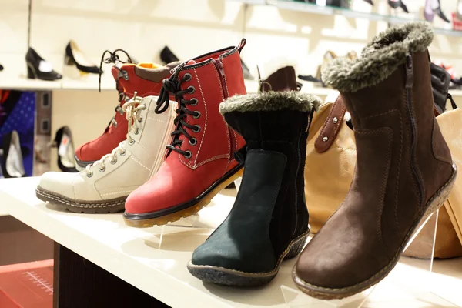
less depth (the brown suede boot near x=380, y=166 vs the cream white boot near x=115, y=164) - The brown suede boot
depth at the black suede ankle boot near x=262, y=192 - 94.5 cm
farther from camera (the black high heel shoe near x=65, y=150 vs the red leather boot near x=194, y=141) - The black high heel shoe
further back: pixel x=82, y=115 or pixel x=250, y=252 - Pixel x=82, y=115
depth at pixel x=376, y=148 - 88.9 cm
